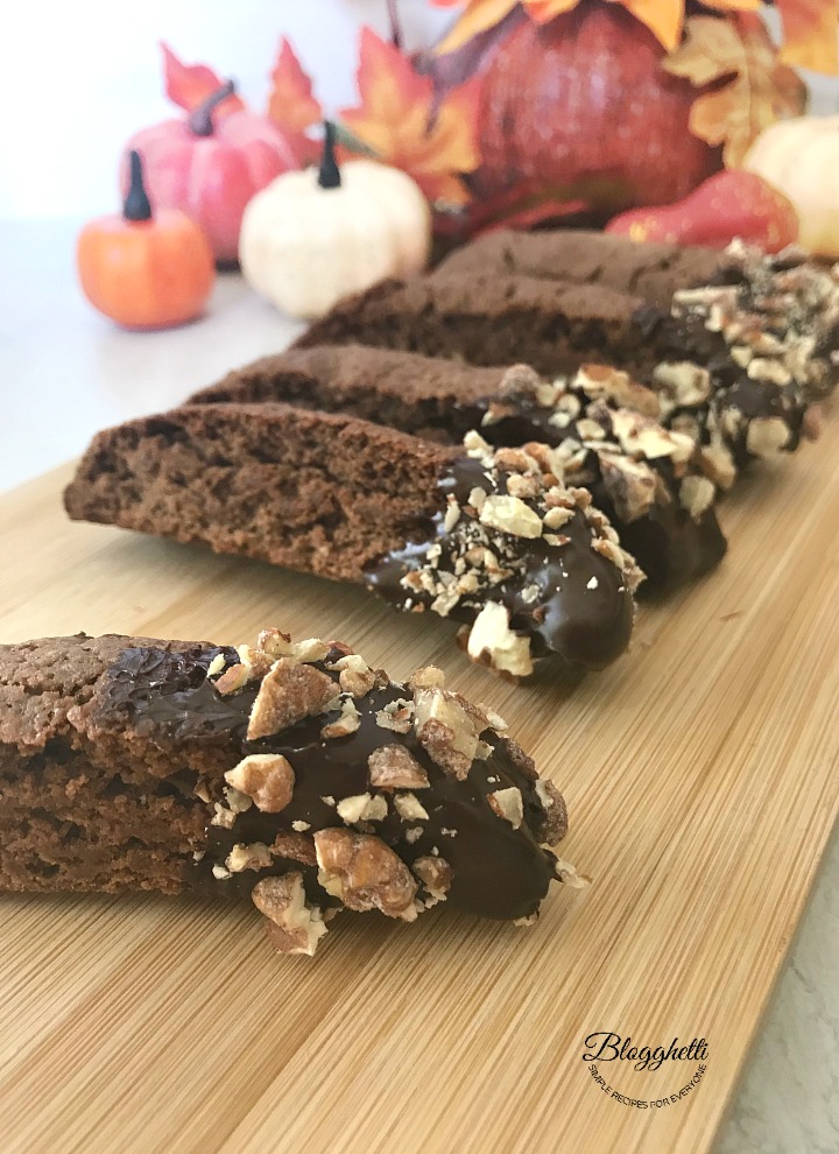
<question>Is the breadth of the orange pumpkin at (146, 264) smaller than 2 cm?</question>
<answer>Nope.</answer>
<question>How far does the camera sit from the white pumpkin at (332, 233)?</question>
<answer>Roughly 54.2 cm.</answer>
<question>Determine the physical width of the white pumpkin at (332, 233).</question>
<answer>Best guess: 6.8 cm.</answer>
